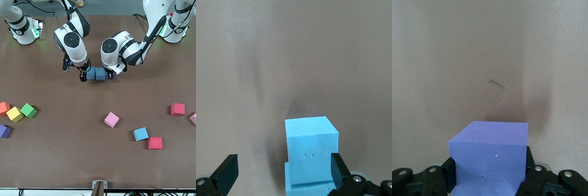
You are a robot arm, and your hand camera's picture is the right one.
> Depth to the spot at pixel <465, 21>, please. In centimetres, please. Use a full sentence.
The z-distance from the camera to the spot at pixel <465, 21> is 18.1cm.
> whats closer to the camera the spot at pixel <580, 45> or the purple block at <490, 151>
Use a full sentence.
Comparing the spot at pixel <580, 45> and the purple block at <490, 151>, the smaller distance from the camera belongs to the purple block at <490, 151>.
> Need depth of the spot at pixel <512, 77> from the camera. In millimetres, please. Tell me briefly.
The spot at pixel <512, 77> sits 174mm from the camera.
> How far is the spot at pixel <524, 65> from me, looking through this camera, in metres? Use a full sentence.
Seen from the camera, the spot at pixel <524, 65> lies at a depth of 0.169m.
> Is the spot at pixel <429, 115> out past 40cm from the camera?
No
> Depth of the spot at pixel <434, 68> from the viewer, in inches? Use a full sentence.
The camera is separated from the spot at pixel <434, 68> by 7.7in.
